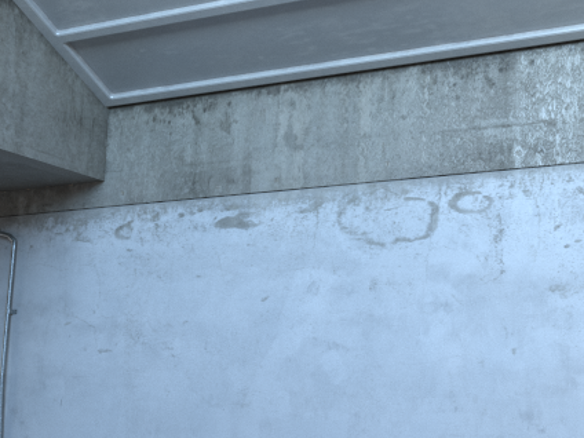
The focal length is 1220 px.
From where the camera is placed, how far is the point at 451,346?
4623mm

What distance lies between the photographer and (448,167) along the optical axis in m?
4.77

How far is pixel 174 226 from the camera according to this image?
5416 millimetres

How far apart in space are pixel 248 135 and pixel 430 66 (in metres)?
0.88

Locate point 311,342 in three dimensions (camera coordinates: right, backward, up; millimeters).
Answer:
(82, -4947, -501)

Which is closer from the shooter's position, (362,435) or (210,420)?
(362,435)

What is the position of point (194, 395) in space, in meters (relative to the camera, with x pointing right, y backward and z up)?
(-0.41, -5.20, -0.75)

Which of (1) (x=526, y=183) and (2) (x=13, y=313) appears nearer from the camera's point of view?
(1) (x=526, y=183)

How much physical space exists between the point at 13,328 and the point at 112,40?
4.83 ft

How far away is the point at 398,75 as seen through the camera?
16.3 feet

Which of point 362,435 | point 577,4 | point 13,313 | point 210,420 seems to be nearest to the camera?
point 577,4

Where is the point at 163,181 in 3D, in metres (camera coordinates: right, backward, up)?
(-0.57, -5.49, 0.17)

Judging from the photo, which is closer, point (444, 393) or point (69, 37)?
point (444, 393)

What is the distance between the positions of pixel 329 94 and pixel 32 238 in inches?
66.3

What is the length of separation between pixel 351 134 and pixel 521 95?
74 centimetres

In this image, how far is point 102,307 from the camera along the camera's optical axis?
5.55m

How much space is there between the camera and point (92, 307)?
5.58 metres

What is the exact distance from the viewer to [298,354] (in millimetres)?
4969

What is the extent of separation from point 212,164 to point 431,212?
1097 millimetres

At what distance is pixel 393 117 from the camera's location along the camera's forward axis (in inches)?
194

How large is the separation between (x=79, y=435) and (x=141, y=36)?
5.87 ft

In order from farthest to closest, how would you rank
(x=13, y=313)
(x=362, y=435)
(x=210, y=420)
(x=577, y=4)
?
(x=13, y=313) → (x=210, y=420) → (x=362, y=435) → (x=577, y=4)

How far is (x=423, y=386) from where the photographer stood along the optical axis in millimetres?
4652
